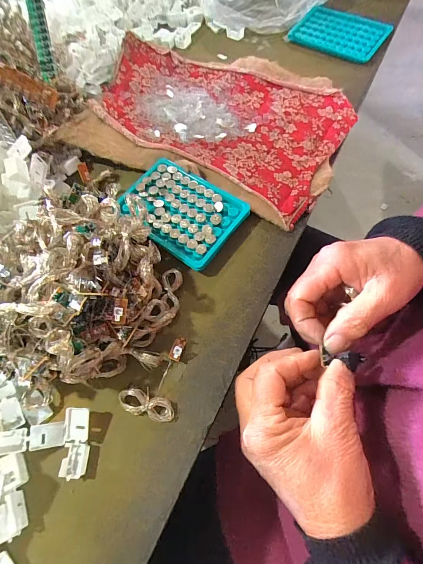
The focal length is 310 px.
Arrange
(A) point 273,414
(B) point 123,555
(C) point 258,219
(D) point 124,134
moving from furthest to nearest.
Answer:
(D) point 124,134, (C) point 258,219, (B) point 123,555, (A) point 273,414

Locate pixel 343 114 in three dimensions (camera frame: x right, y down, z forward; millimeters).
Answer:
(167, -212, 390)

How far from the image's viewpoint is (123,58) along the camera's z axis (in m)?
0.455

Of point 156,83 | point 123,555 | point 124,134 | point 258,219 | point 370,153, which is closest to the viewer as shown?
point 123,555

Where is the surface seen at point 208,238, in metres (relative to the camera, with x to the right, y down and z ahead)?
(-0.003, -0.046, 0.323)

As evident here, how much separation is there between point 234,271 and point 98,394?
179 mm

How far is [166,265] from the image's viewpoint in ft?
1.110

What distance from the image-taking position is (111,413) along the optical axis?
278mm

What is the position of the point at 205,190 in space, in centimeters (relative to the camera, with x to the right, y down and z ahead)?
(-0.7, -10.3, 34.7)

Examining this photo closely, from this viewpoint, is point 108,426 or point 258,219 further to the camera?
point 258,219

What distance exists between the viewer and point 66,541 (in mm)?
241

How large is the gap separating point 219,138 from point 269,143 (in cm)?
6.4

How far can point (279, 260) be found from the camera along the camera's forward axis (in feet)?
1.076

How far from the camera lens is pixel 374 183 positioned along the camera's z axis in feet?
3.907

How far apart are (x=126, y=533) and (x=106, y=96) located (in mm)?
492

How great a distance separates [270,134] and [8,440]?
16.65 inches

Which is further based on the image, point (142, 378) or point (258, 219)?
point (258, 219)

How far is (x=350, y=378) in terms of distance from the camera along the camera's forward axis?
8.81 inches

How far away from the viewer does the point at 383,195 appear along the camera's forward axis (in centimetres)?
117.3

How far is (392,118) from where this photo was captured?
4.287ft

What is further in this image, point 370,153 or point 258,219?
point 370,153

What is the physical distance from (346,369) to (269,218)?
0.180 meters

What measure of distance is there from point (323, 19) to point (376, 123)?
98.4 centimetres
